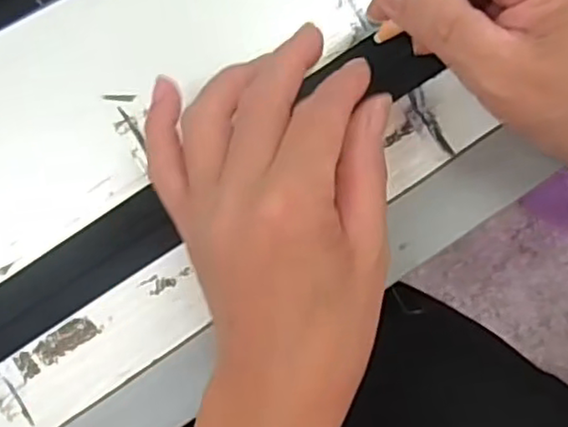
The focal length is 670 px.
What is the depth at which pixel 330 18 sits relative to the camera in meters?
0.312

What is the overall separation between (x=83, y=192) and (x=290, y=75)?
0.377 feet

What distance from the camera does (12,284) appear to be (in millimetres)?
304

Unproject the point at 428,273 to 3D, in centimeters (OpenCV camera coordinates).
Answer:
(21.3, 9.1, 105.3)

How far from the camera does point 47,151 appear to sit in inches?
12.07

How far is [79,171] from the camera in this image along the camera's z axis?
306 mm

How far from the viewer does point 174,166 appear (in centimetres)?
26.3

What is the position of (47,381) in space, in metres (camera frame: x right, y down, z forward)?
(-0.112, 0.079, 0.302)

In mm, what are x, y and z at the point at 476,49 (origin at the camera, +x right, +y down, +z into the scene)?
(68, -59, 253)

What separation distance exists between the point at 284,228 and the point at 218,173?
3.8cm

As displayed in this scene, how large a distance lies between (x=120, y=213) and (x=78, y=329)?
0.057 metres

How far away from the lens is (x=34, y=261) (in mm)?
305

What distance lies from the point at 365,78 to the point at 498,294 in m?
0.833

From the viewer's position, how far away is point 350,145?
0.266 m

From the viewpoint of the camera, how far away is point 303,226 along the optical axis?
0.229 meters

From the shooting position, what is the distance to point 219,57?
312mm
